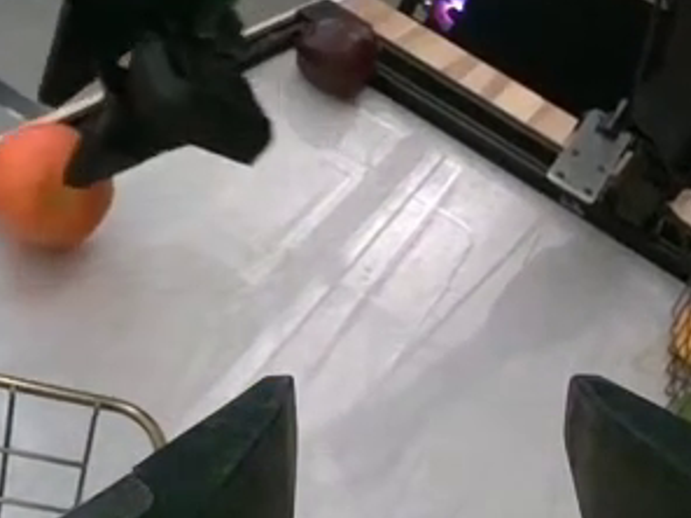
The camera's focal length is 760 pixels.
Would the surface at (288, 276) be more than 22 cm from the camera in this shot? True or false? True
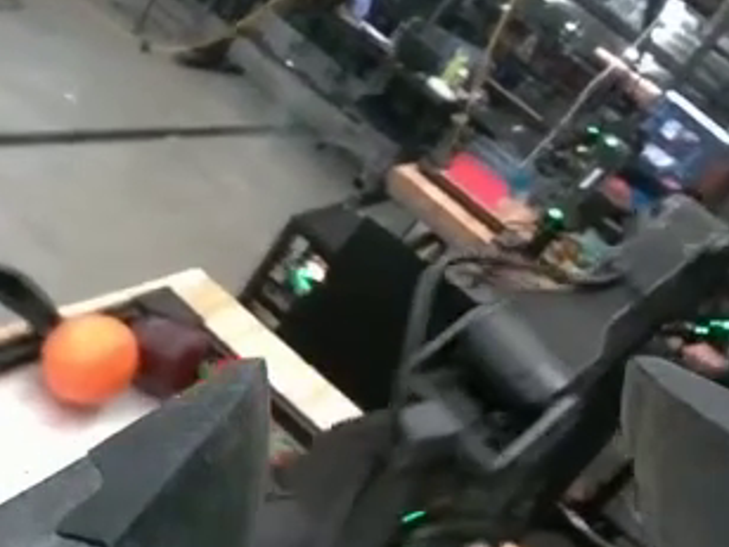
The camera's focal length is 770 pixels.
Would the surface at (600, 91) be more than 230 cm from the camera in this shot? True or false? True
